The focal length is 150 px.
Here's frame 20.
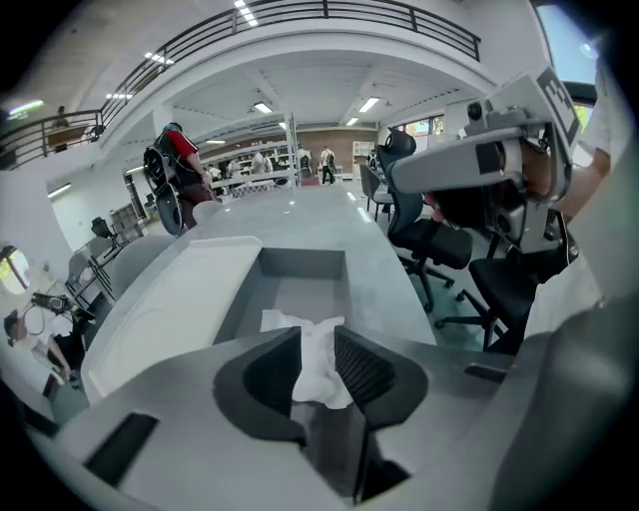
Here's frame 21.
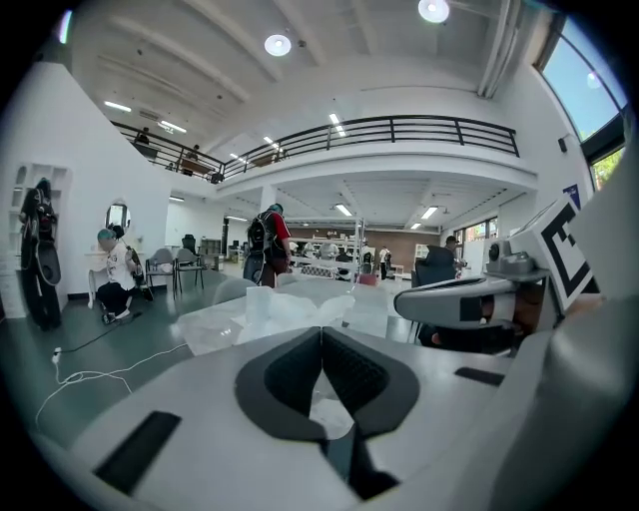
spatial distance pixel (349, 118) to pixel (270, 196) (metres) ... 2.39
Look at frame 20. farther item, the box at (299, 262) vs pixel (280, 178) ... pixel (280, 178)
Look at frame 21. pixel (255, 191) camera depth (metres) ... 3.50
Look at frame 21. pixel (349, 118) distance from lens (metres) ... 2.43
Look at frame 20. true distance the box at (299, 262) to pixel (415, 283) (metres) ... 1.19
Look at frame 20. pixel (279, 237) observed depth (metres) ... 0.38
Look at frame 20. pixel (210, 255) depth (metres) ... 0.20
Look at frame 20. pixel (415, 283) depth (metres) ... 1.08
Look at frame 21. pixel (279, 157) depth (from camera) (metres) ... 3.22
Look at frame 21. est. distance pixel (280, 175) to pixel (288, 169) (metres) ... 0.23
